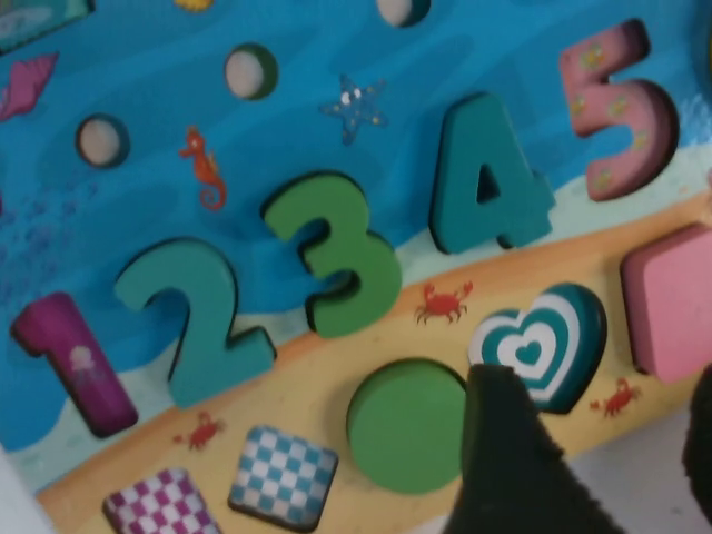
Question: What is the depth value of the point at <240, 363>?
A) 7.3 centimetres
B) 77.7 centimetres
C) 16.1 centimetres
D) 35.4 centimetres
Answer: C

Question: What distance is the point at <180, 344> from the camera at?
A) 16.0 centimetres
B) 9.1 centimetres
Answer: A

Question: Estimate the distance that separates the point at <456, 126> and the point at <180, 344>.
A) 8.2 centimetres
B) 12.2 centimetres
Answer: A

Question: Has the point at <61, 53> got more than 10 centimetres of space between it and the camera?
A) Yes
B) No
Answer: A

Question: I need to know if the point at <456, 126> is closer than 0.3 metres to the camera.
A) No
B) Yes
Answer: B

